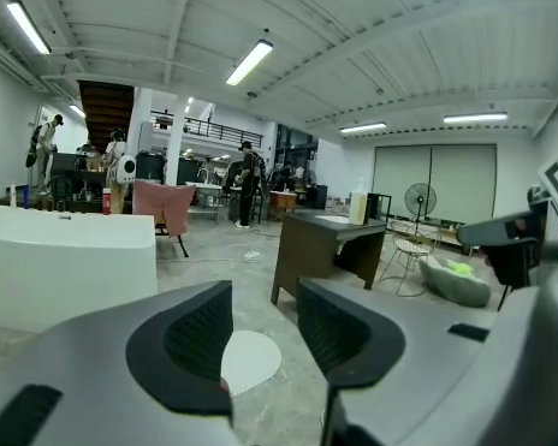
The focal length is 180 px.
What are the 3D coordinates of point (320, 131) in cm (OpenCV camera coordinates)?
(119.8, -253.3, 464.1)

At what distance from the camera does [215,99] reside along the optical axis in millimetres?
2985

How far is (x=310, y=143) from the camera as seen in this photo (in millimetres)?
4906

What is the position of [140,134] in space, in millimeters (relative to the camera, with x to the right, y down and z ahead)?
(-2965, -1833, 2952)

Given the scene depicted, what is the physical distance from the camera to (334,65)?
2016 mm

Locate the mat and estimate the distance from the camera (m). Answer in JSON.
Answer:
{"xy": [249, 360], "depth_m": 0.886}

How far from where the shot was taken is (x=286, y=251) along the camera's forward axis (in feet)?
4.224

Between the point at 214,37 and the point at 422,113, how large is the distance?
4160 millimetres

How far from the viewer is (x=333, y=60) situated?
1739 mm

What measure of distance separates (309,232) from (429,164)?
484.9 cm

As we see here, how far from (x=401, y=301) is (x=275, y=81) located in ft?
11.790

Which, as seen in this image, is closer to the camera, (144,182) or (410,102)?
(144,182)

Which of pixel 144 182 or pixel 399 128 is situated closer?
pixel 144 182

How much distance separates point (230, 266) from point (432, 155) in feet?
17.250

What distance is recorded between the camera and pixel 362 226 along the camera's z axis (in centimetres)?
112.9

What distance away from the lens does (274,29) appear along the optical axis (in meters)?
1.418

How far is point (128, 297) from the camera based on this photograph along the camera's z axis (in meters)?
0.768

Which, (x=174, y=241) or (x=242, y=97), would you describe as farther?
(x=242, y=97)
